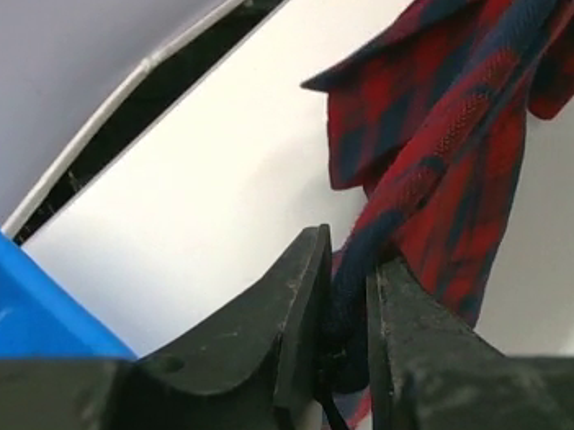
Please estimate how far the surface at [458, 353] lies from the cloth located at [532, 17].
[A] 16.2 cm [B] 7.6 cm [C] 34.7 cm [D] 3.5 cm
[A] 16.2 cm

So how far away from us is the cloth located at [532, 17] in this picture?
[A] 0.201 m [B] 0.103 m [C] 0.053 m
[A] 0.201 m

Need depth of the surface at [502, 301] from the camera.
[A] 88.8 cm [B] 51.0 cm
[B] 51.0 cm

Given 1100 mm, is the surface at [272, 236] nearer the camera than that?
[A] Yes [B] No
[A] Yes

